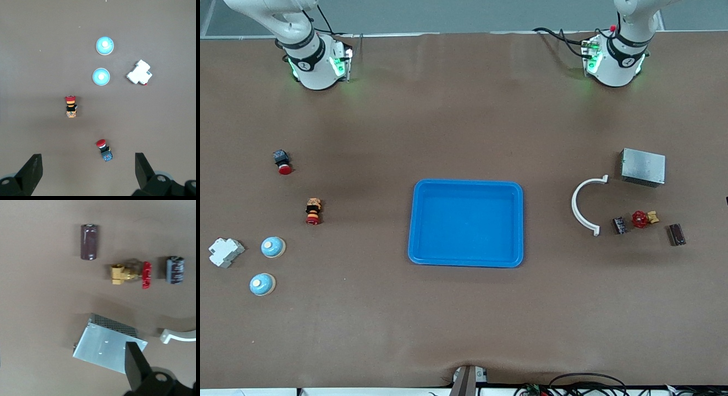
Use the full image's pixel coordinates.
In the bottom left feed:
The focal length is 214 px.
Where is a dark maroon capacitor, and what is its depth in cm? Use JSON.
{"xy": [89, 241], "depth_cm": 37.9}
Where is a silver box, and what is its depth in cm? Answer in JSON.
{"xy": [110, 343], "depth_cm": 44.1}
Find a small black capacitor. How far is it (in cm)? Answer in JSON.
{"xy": [175, 270], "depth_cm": 38.6}
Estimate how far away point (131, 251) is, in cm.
40.7
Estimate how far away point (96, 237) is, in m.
0.382
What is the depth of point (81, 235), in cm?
38.3
